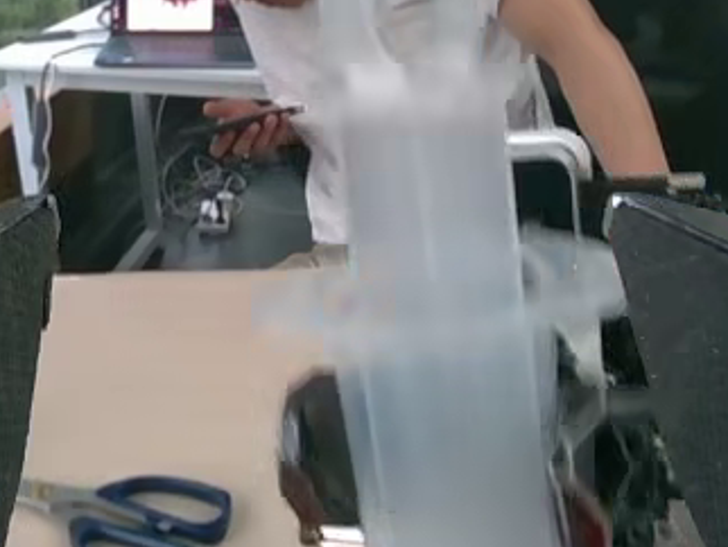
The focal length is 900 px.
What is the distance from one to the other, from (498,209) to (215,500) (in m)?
0.39

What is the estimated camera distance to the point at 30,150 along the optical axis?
155.1cm

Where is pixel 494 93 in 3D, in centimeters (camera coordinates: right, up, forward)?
(1.6, 2.3, 11.5)

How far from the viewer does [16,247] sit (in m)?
0.09

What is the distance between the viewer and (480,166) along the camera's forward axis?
4.46 inches

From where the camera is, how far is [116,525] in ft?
1.46

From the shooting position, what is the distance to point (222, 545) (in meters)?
0.45

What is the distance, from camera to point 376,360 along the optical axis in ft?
0.40

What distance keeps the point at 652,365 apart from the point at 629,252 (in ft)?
0.05

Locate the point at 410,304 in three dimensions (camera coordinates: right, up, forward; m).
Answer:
(0.006, -0.004, 0.118)

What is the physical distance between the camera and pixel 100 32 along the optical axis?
1647mm

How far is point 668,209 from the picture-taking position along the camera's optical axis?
9.9cm

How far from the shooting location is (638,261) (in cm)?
10.4

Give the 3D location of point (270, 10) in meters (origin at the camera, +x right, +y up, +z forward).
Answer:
(-0.107, 0.305, 1.007)
